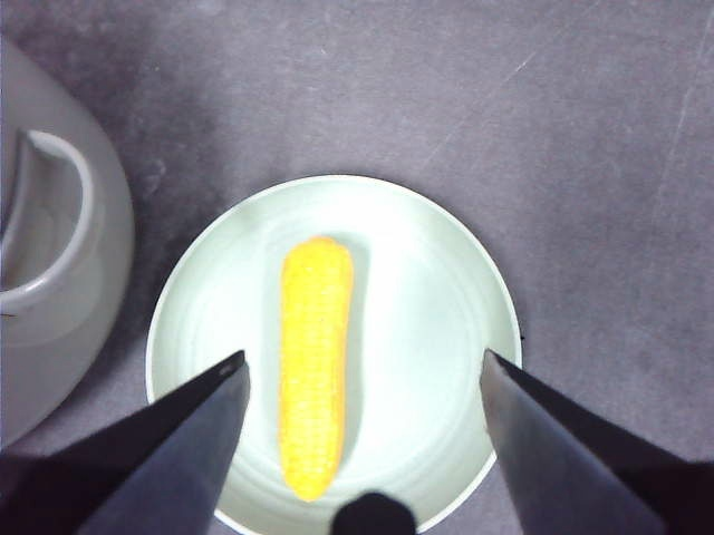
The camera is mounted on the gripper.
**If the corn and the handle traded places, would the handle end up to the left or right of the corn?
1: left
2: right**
2

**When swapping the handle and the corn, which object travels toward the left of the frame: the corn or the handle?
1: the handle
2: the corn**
2

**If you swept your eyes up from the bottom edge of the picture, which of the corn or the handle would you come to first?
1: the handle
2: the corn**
2

